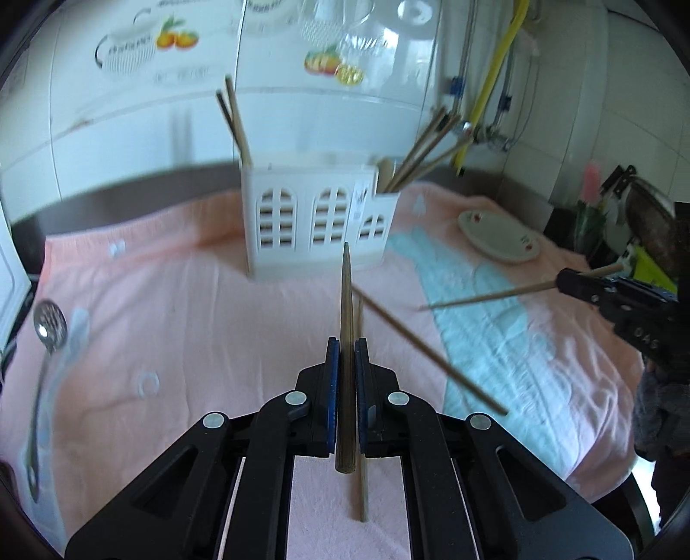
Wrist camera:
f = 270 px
The distance separating the white utensil holder @ (317, 219) and the spot at (196, 235) is roughly 19.0 centimeters.
In camera coordinates, the brown chopstick @ (346, 345) has a depth of 12.5 centimeters.
The depth of the shallow dish @ (498, 237) is 49.3 centimeters.
Taking depth into account, the brown chopstick @ (346, 345) and the shallow dish @ (498, 237) are 50.5 centimeters apart.
Of the spot at (315, 413) and the spot at (202, 314), the lower depth value goes to the spot at (315, 413).
By my estimate, the spot at (493, 280) is 38.7 centimeters from the camera.
The distance from the spot at (202, 314) to the spot at (493, 280) is 42.0 centimeters.
